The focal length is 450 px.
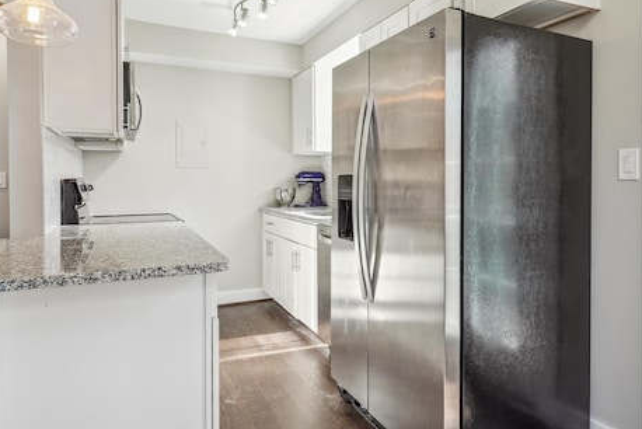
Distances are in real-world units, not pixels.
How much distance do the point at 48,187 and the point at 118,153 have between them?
70.0 inches

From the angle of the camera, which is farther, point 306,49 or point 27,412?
point 306,49

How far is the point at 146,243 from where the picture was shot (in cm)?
176

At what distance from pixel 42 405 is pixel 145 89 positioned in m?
3.18

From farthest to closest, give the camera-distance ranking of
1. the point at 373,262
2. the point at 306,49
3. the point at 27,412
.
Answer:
1. the point at 306,49
2. the point at 373,262
3. the point at 27,412

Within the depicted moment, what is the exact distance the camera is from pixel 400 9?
2633mm

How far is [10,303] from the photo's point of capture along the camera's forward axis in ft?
4.38

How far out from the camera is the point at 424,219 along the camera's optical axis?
1.66m

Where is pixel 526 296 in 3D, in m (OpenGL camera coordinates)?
(0.79, -0.31, -1.70)

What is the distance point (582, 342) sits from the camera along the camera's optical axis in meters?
1.87

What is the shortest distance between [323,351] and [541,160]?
6.59ft

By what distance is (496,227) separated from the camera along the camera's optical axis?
1.62m

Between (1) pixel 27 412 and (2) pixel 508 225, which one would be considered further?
(2) pixel 508 225

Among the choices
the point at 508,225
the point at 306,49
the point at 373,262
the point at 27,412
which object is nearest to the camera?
the point at 27,412

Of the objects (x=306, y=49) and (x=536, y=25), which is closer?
(x=536, y=25)

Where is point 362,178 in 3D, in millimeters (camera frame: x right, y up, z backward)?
(188, 162, -1987)

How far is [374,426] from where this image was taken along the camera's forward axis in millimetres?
2113

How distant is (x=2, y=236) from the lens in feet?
11.7

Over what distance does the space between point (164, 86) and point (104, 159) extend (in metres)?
0.82

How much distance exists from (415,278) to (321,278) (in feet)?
4.55

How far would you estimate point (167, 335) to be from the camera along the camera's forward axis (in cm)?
147

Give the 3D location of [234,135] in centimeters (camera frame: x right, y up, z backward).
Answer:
(-82, 77, -430)

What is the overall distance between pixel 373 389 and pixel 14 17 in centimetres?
201
